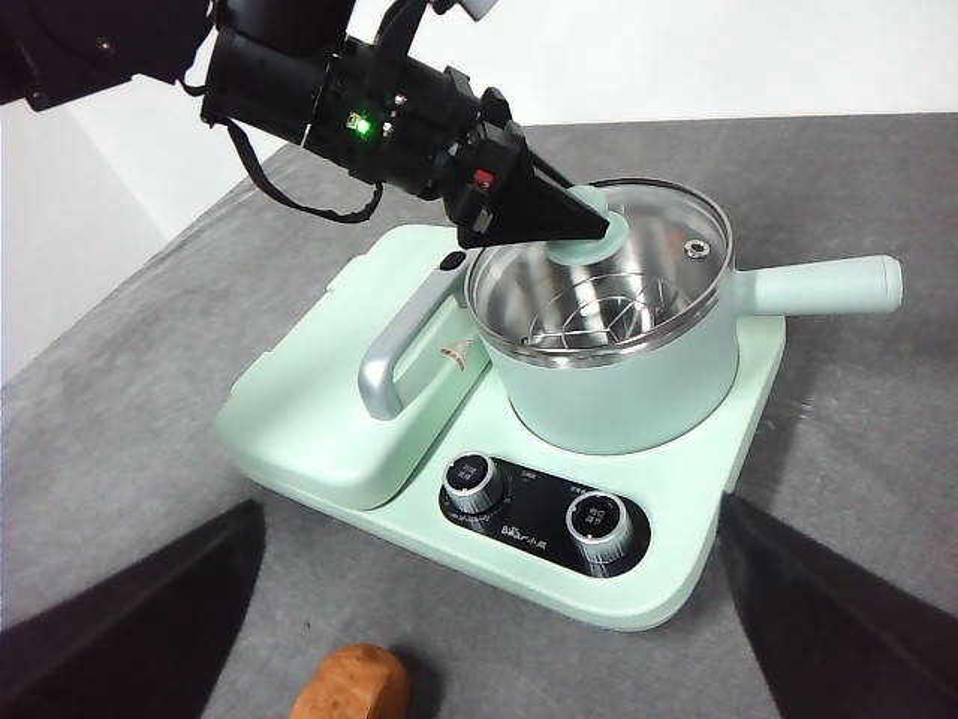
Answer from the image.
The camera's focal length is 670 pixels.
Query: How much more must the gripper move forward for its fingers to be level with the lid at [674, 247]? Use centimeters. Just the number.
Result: 27.0
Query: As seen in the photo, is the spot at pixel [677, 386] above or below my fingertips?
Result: above
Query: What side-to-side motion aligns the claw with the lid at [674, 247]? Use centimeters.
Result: right by 10.2
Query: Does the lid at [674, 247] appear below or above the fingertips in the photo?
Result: above
